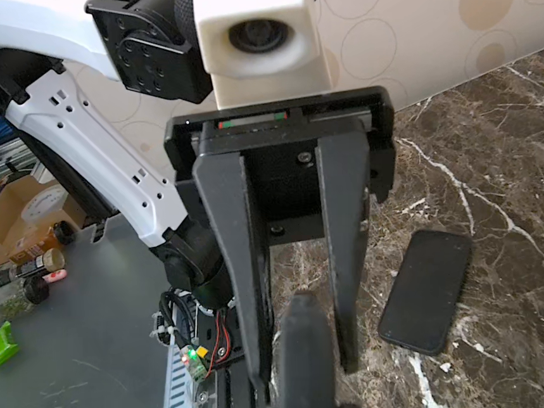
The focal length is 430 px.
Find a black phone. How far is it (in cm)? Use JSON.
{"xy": [418, 314], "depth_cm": 47.6}
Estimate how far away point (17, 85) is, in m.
0.396
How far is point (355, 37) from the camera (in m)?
0.749
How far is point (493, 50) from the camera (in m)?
0.815
